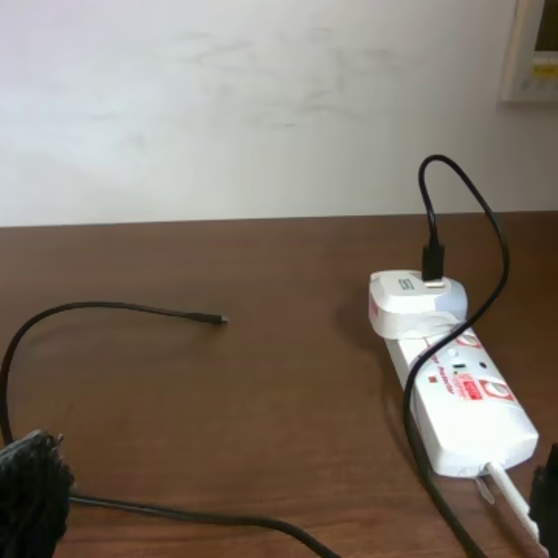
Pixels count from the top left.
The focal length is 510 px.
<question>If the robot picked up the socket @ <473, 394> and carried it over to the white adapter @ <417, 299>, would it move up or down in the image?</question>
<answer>Up.</answer>
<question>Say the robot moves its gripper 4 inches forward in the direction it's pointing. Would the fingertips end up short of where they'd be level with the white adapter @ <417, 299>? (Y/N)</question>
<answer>Y.</answer>
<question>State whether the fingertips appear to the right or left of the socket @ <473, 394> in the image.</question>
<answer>Left.</answer>
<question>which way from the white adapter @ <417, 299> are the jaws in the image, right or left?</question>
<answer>Left.</answer>
